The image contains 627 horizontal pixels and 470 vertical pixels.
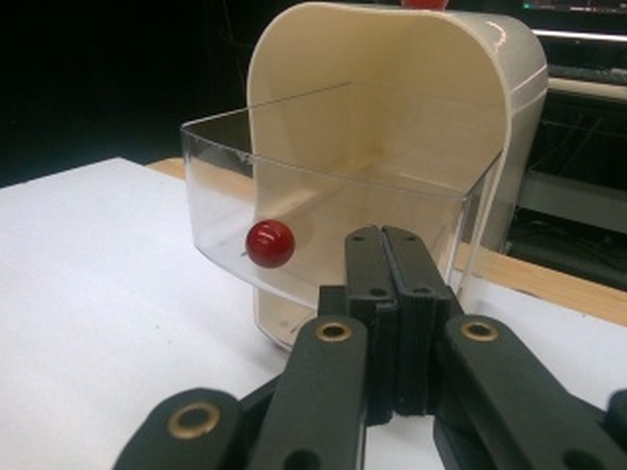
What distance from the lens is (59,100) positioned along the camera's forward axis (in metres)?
1.19

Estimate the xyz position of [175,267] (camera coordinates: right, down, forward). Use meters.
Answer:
(-0.120, 0.028, 0.380)

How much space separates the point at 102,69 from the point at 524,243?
1744mm

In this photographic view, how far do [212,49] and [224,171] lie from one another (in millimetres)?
1527

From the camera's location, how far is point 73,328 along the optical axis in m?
0.30

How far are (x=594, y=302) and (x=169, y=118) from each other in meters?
1.45

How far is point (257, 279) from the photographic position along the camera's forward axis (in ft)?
0.57

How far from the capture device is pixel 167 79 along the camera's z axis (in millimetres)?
1462

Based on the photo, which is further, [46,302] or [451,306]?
[46,302]

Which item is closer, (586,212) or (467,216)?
(467,216)

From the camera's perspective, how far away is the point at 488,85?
28.0 centimetres

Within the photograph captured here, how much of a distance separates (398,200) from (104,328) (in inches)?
10.39

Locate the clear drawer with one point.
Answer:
(328, 214)

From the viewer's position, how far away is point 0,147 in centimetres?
110.1

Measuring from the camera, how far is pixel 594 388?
274 millimetres

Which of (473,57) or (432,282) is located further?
(473,57)

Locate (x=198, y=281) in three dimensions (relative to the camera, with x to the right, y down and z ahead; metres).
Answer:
(-0.096, 0.039, 0.363)

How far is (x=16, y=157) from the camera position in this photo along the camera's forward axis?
113.9 centimetres
